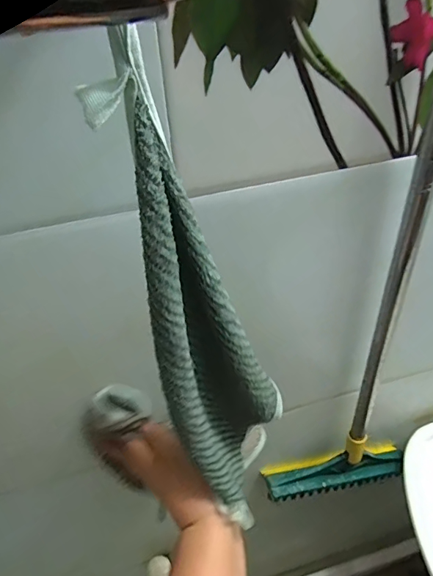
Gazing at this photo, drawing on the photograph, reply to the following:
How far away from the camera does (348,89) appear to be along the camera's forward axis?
28.8cm

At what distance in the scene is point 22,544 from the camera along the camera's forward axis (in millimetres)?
647

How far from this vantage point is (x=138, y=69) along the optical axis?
0.199 metres

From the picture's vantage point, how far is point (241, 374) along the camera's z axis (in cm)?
33.2

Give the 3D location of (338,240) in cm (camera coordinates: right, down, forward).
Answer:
(11.2, -4.4, 40.4)

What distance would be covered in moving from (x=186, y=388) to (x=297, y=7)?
23.9 centimetres

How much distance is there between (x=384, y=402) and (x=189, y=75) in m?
0.526

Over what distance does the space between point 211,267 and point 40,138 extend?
0.133 metres

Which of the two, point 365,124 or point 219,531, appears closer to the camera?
point 365,124

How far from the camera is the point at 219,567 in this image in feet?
1.074

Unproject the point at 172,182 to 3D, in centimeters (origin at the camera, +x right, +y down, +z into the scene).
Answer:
(-2.3, -5.6, 23.4)

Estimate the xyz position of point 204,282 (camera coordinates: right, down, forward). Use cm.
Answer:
(-0.7, -0.3, 27.3)

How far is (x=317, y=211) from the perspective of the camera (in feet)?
1.281

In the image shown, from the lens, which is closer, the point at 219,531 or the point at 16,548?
the point at 219,531

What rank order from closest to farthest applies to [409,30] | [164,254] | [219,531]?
[164,254] < [409,30] < [219,531]

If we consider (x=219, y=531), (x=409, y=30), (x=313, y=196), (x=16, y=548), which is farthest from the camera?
(x=16, y=548)

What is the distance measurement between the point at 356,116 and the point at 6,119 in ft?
0.745

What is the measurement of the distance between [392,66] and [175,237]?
182mm

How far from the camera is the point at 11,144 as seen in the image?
270 millimetres

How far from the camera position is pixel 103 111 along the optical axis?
0.199m

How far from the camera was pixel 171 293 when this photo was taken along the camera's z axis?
0.259m

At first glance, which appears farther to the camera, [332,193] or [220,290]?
[332,193]

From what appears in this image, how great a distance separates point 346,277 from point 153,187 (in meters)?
0.260
